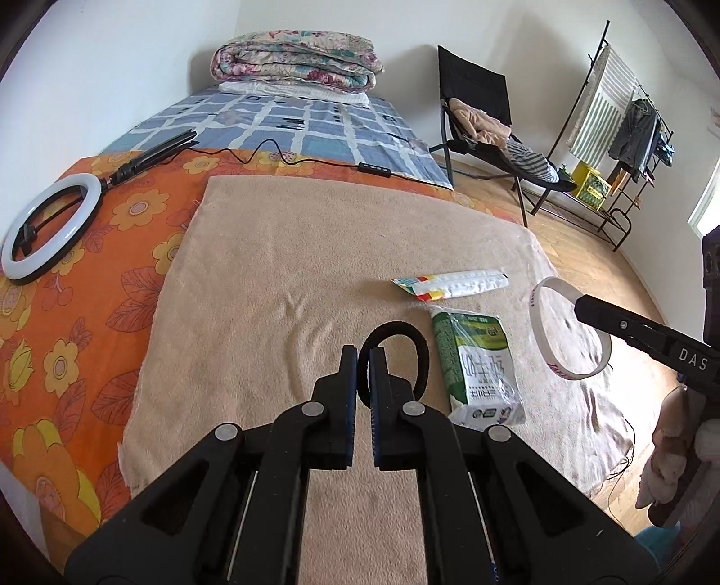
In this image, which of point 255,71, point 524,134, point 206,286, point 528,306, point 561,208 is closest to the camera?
point 206,286

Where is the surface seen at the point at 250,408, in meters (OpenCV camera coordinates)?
(-0.087, 0.099, 0.191)

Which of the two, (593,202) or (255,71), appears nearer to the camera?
(255,71)

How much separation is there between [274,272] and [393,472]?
0.748ft

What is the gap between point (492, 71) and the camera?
49.37 inches

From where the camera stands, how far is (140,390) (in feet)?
0.540

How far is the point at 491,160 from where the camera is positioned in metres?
0.922

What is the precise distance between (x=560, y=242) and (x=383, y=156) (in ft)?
4.785

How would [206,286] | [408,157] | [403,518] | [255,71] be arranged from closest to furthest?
[403,518], [206,286], [408,157], [255,71]

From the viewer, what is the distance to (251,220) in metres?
0.330

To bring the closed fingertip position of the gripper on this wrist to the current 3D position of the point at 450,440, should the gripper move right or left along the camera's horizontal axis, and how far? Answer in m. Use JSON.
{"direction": "right", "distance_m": 0.024}

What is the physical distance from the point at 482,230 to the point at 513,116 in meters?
1.662

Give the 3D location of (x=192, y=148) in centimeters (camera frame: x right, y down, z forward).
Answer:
(-34.6, -27.7, 44.3)

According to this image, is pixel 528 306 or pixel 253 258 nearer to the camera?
pixel 253 258

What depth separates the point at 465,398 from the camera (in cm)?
21.3

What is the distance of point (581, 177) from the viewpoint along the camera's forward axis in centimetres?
146.4

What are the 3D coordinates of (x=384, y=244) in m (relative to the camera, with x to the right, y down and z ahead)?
(0.032, -0.052, 0.366)

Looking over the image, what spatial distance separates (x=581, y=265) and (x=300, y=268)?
5.842 feet

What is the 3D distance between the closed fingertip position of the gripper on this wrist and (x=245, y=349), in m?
0.138

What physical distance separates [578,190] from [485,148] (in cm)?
131.8

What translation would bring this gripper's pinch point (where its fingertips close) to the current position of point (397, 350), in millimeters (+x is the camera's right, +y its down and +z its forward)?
(36, 30, 133)

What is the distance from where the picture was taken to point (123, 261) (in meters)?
0.246

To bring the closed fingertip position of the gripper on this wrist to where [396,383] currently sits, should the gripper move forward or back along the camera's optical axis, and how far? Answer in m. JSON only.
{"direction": "back", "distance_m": 0.040}

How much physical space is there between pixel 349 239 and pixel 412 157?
0.500m

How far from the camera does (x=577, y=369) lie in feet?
1.038

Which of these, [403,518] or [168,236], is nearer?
[403,518]

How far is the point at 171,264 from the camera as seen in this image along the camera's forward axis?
0.256 metres
